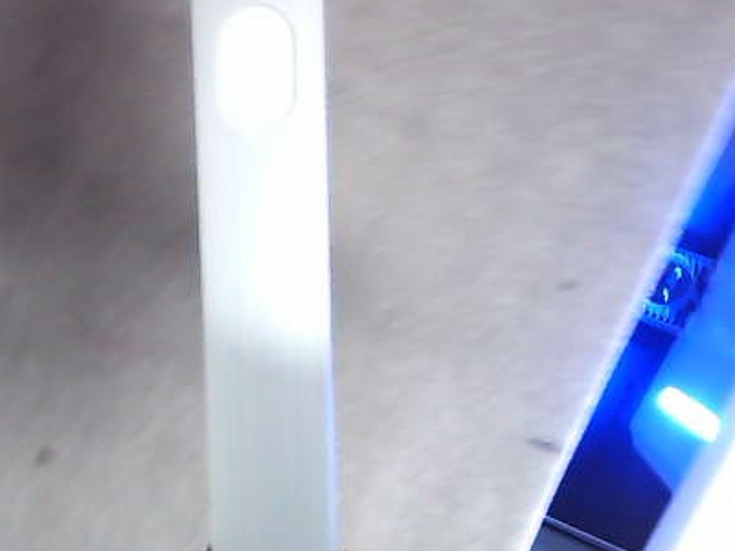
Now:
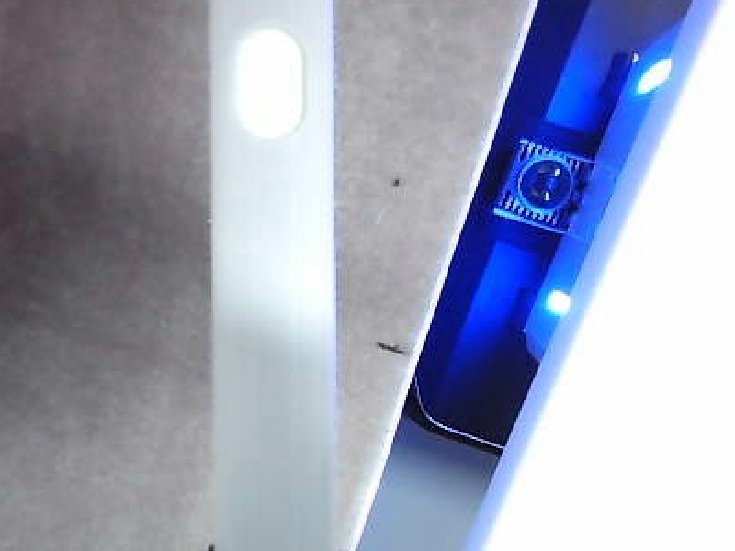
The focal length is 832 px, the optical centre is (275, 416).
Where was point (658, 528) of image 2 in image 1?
out of view
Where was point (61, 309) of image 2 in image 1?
hidden
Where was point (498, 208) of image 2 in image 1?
hidden
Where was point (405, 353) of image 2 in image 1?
[554, 451]
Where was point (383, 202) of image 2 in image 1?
[546, 307]
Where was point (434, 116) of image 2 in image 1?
[605, 230]
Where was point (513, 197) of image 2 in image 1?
hidden
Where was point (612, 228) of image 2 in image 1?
out of view
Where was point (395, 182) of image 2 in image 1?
[561, 289]
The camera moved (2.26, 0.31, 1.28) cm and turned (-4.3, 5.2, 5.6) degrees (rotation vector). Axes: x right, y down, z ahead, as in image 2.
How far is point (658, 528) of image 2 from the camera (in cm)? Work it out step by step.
Match in image 1: out of view, so can't triangulate
Estimated depth ≈ 25.5 cm
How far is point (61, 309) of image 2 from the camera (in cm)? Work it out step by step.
Match in image 1: hidden, so can't triangulate
Estimated depth ≈ 25.0 cm
